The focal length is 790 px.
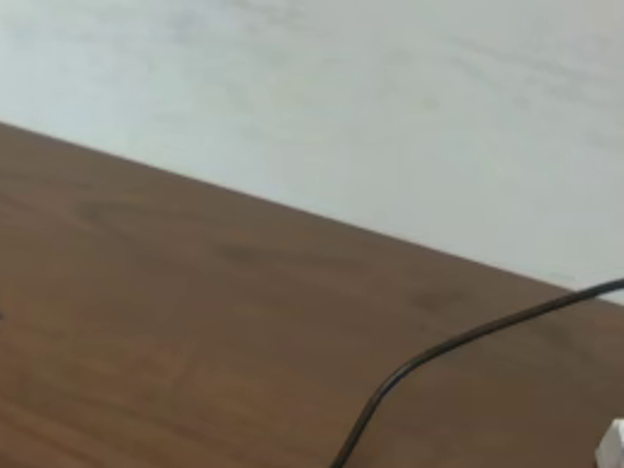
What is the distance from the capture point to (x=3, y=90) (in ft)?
2.114

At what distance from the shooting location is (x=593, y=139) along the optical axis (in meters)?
0.573

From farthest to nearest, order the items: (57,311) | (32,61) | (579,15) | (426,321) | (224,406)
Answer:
(32,61), (579,15), (426,321), (57,311), (224,406)

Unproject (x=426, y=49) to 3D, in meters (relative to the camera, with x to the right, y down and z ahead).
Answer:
(0.080, -0.129, 0.570)

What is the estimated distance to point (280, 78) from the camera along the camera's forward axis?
596 mm

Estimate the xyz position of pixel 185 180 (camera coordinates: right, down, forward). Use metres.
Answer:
(-0.100, -0.041, 0.628)

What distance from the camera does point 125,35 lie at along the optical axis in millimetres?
609

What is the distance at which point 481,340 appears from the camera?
0.508 m

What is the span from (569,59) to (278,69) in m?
0.205

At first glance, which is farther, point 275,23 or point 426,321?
point 275,23

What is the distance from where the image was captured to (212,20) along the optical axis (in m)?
0.591

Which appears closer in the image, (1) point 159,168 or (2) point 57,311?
(2) point 57,311

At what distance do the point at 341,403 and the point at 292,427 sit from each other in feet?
0.121

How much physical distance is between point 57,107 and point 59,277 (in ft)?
0.747

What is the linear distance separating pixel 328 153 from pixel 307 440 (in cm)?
28.4

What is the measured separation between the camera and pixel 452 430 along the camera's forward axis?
0.412m

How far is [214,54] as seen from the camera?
23.63 inches

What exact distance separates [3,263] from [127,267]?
0.073 meters

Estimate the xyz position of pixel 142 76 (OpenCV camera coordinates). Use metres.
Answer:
(-0.131, -0.120, 0.616)

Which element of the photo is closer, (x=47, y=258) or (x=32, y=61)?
(x=47, y=258)

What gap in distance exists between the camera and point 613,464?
370mm

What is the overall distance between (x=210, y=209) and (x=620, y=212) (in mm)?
303

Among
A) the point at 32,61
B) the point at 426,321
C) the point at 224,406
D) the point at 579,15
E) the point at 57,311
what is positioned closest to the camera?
the point at 224,406
